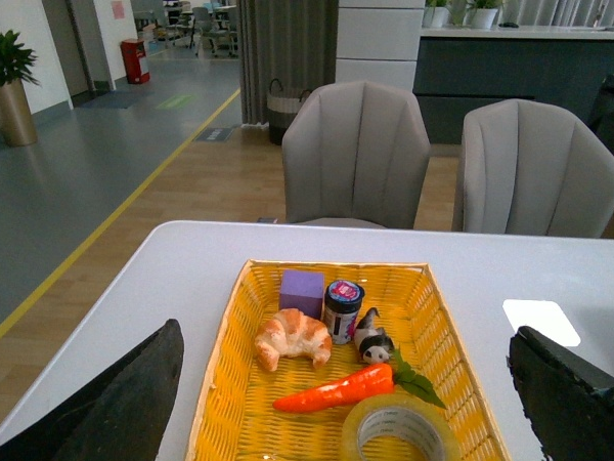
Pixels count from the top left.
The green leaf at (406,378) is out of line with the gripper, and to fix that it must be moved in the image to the left.
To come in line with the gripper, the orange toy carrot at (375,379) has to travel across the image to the left.
